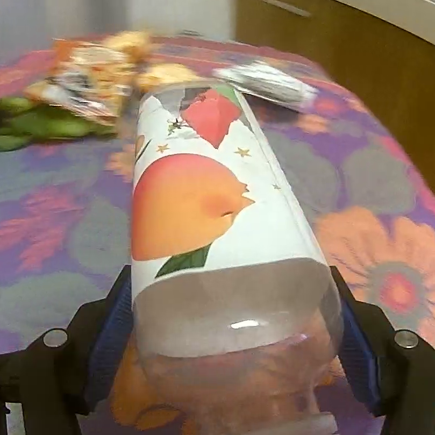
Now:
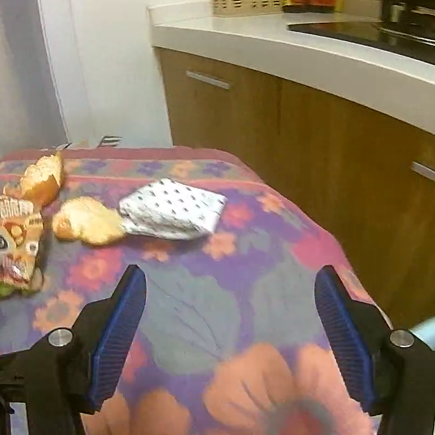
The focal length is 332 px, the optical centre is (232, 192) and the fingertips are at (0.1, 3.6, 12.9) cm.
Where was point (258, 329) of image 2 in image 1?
[354, 195]
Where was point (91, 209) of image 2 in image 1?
[181, 75]
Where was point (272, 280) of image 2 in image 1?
[364, 160]
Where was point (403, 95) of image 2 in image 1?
out of view
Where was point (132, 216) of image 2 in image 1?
[231, 81]
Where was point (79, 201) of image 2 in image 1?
[168, 67]
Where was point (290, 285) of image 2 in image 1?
[380, 167]
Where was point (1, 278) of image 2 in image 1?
[81, 112]
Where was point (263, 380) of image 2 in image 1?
[362, 239]
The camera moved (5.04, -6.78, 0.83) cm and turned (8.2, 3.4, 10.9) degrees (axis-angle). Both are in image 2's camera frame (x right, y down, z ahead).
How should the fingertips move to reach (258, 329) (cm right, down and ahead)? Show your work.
Match in image 1: (354, 195)
Lens distortion: too large to triangulate
Depth by eye ≈ 19.2 cm
Right of the camera ≈ 1.6 cm
Down from the camera ≈ 8.4 cm
From the fingertips = (right, down, depth) − fingertips = (1.6, 8.4, 19.2) − (0.1, 3.6, 12.9) = (1.5, 4.8, 6.3) cm
Between the fingers? no
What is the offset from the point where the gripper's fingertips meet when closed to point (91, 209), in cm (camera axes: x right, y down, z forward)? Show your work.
Match in image 1: (181, 75)
Lens distortion: too large to triangulate
Depth by eye ≈ 27.8 cm
Right of the camera ≈ -12.7 cm
Down from the camera ≈ 1.5 cm
From the fingertips = (right, down, depth) − fingertips = (-12.7, 1.5, 27.8) − (0.1, 3.6, 12.9) = (-12.8, -2.1, 14.9) cm
Between the fingers? no
